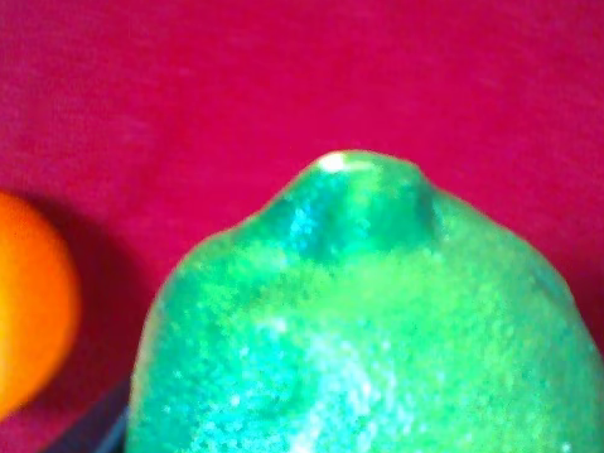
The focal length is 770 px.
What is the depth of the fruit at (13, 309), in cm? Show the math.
Real size ≈ 6.5 cm
Edges: (13, 197), (13, 409)
Apparent size = 409 - 197 = 212 px
Distance from the camera = focal length * real size / apparent size = 770 * 6.5 / 212 = 23.6 cm
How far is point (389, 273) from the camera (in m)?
0.083
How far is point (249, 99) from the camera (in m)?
0.251
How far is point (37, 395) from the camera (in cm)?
27.1
